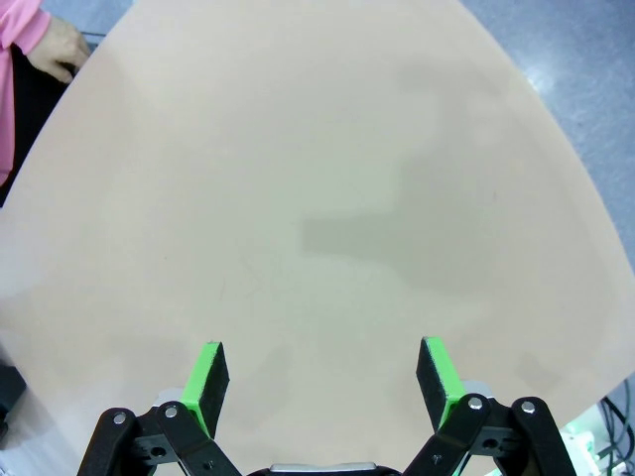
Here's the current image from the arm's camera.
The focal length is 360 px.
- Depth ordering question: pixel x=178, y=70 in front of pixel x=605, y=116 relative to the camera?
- Yes
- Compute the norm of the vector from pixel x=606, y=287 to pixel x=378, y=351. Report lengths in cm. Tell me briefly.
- Around 21.2 centimetres, point to point.
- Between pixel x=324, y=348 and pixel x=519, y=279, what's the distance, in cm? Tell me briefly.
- 16.9 centimetres or so.
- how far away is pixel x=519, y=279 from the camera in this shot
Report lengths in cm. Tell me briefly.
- 25.5 centimetres, roughly.
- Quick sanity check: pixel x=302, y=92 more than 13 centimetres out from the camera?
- Yes
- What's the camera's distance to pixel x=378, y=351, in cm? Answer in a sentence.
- It's about 28.6 centimetres away.
